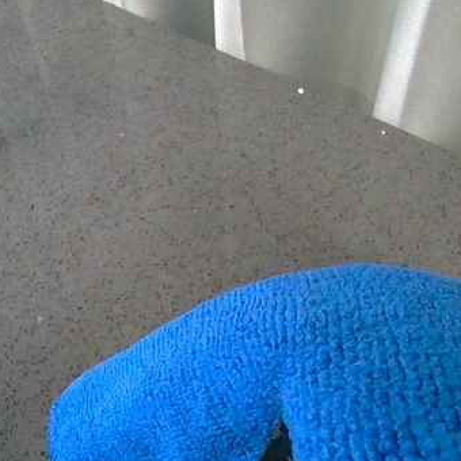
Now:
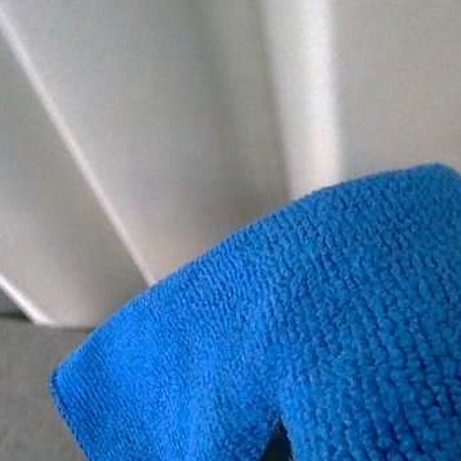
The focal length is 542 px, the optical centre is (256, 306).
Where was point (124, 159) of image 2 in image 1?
out of view
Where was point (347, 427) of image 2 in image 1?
moved
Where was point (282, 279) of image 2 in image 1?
moved
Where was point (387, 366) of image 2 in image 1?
moved
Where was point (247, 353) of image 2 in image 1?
moved
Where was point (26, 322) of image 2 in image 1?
[210, 46]
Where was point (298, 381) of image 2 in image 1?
moved
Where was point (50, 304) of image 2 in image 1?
[257, 22]
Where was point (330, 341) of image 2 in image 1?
moved
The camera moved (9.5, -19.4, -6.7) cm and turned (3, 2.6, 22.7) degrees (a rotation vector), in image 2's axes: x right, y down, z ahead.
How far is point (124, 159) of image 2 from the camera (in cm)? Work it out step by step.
Same point in image 1: out of view, so can't triangulate
Estimated depth ≈ 32.2 cm
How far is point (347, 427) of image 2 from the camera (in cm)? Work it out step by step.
Same point in image 1: it moved, so can't triangulate
Estimated depth ≈ 7.1 cm
